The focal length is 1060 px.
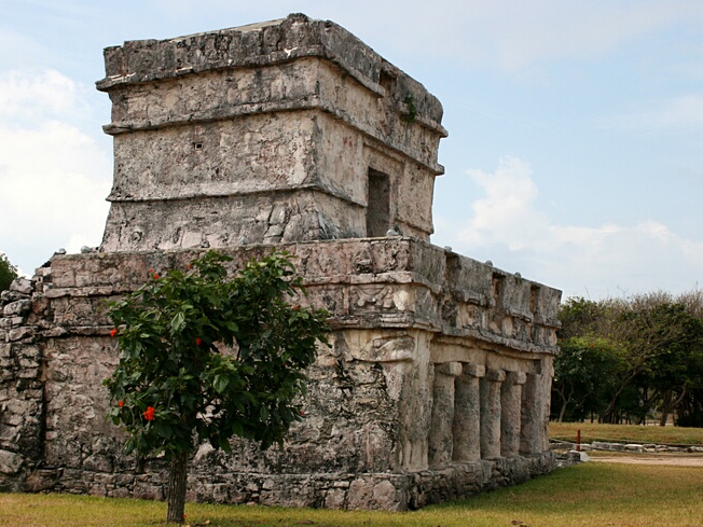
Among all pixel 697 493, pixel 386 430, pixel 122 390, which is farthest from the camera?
pixel 697 493

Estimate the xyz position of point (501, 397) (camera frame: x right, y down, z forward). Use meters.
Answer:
(2.04, 1.82, 14.47)

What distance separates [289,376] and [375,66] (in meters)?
5.86

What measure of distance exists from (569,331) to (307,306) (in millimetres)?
28844

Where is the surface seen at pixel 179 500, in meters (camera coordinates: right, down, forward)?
(-1.48, 2.04, 9.08)

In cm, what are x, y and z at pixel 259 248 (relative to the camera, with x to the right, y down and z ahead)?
(-96, -16, 1105)

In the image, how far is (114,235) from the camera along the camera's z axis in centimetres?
1324

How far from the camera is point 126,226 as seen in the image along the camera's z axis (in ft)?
43.3

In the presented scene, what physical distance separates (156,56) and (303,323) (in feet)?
18.0

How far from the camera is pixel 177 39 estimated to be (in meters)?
13.0

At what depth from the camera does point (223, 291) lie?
8899 millimetres

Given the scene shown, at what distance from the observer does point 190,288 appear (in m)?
8.68

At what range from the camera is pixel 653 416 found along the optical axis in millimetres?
45129

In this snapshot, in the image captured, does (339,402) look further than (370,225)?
No

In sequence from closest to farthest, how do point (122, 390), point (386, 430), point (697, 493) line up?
point (122, 390)
point (386, 430)
point (697, 493)

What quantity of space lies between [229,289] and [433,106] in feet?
23.2

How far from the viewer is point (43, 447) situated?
11.8m

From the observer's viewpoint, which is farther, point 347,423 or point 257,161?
point 257,161

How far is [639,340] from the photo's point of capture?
33472 millimetres

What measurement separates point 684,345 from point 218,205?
24.4 meters

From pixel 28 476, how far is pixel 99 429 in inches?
38.8

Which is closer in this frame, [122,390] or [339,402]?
[122,390]

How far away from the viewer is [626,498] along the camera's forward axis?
12133 mm
